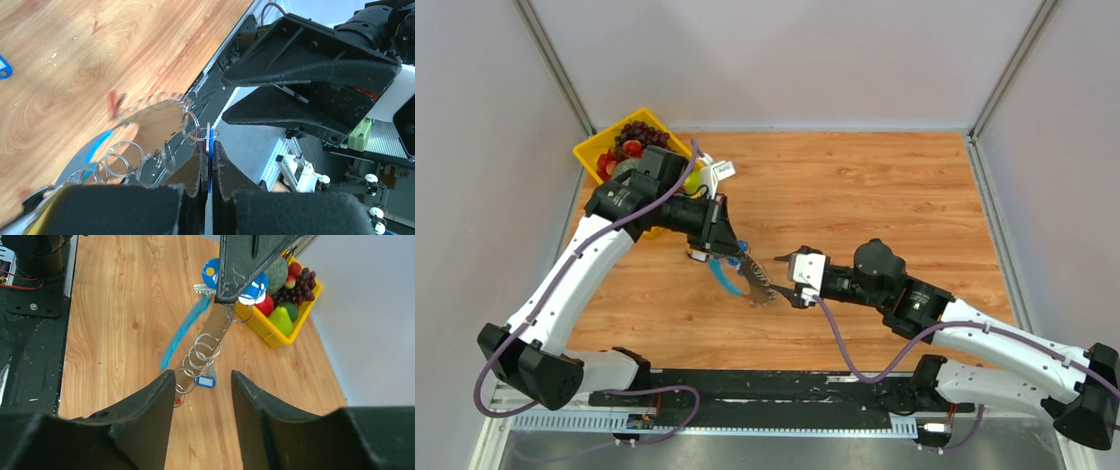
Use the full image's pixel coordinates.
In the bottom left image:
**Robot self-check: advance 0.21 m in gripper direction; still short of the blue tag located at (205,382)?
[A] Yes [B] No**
B

